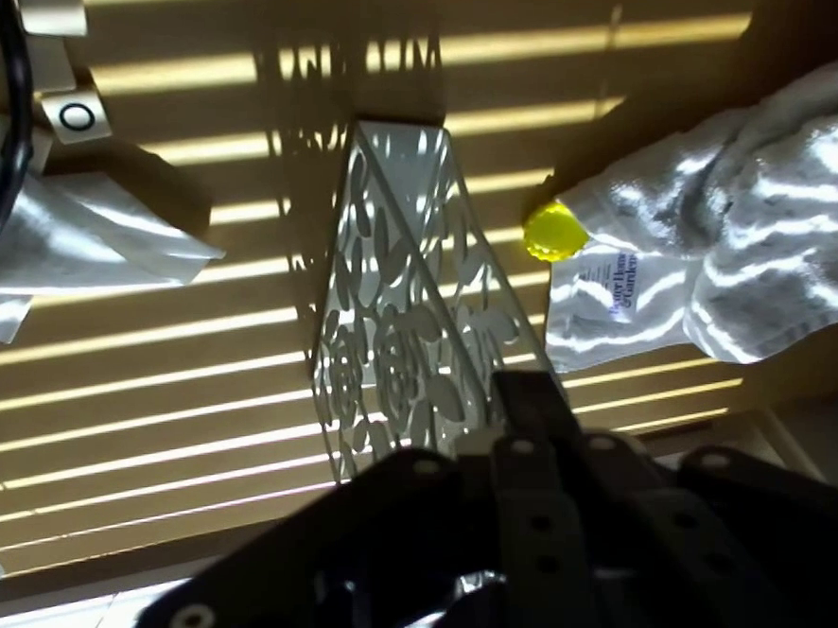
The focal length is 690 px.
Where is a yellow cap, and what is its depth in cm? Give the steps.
Position in the image: (554, 231)
Edge pixels: (529, 252), (575, 217)
Span in the image = sqrt((575 - 529)^2 + (252 - 217)^2) = 58 px
Physical span: about 2.8 cm
Depth = focal length * physical span / span in the image = 690 * 2.8 / 58 = 33.3 cm
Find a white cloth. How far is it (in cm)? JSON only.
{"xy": [812, 214], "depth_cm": 32.7}
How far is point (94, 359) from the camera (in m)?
0.336
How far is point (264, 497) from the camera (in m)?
0.447
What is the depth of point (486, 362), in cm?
21.4
